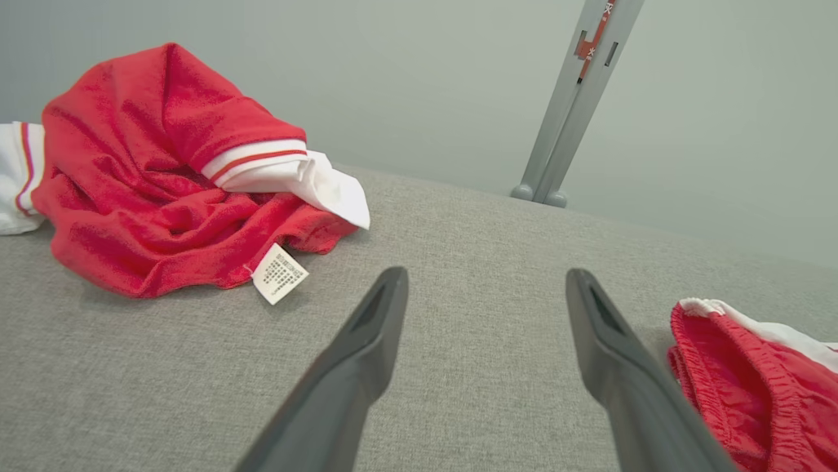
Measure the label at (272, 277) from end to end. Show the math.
Real size ~ 2.6 cm
Opposite edges: (259, 291), (292, 258)
Apparent size = sqrt((292 - 259)**2 + (291 - 258)**2) = 47 px
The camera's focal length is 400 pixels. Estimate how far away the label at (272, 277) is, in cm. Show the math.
Distance = focal length * real size / apparent size = 400 * 2.6 / 47 = 22.1 cm
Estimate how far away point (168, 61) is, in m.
0.24
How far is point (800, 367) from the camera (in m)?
0.22
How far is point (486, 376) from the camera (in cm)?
23.0
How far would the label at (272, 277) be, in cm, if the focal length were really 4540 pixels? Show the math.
Distance = focal length * real size / apparent size = 4540 * 2.6 / 47 = 251.1 cm
